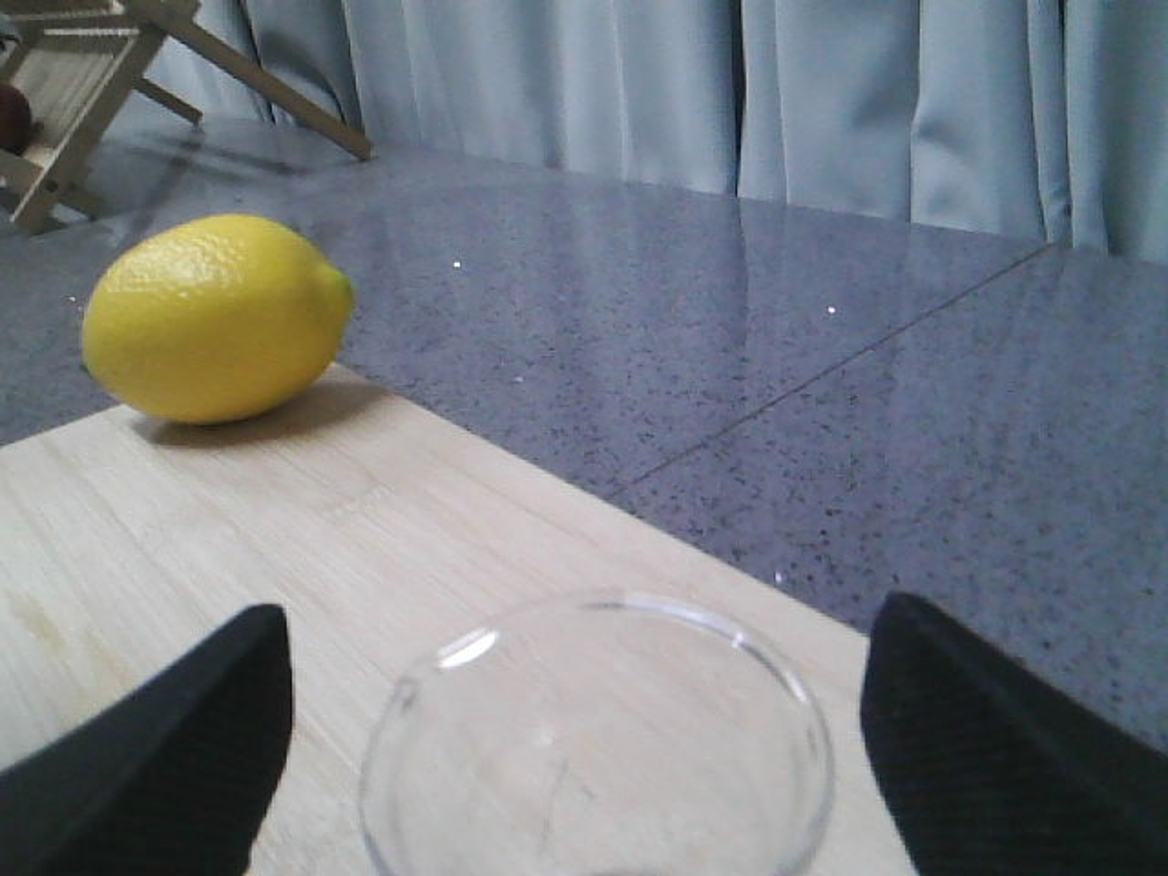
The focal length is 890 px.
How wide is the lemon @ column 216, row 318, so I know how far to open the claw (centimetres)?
8

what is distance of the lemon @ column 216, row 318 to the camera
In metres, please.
0.27

